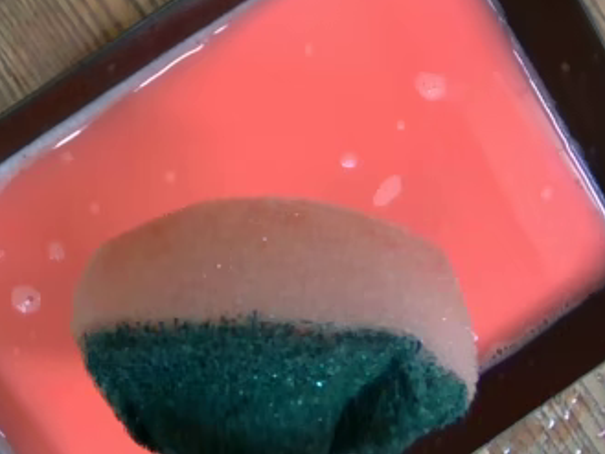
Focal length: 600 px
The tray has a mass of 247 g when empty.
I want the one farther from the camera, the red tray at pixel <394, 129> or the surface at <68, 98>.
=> The red tray at pixel <394, 129>.
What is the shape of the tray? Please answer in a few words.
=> Rectangular
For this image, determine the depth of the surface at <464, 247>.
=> Around 24.7 cm.
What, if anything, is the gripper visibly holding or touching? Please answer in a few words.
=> Unclear; no gripper fingers are visible
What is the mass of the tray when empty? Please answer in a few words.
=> 247 g
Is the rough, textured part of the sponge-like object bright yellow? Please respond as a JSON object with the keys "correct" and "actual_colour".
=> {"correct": false, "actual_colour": "dark green"}
